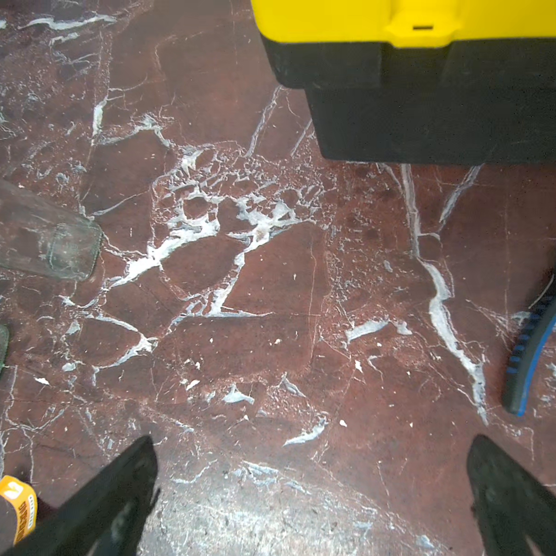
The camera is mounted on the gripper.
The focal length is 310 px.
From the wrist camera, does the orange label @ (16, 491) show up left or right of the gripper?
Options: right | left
left
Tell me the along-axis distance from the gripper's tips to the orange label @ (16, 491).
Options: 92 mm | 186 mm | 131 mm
92 mm
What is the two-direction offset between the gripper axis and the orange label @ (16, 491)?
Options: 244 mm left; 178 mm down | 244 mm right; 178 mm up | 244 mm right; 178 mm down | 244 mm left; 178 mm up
244 mm left; 178 mm down
